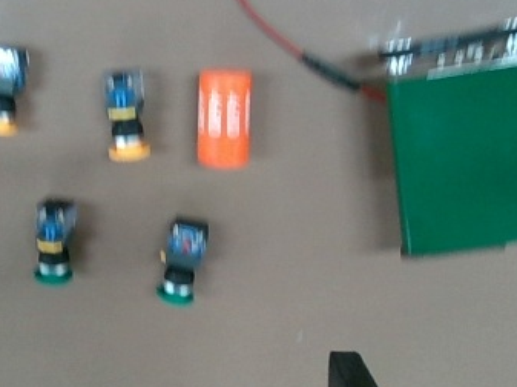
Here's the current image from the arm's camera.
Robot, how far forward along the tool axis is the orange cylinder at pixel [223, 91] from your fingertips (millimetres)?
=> About 346 mm.
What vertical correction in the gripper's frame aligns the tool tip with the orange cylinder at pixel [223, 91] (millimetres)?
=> Up 76 mm.
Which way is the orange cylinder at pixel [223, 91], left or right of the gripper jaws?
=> Right.
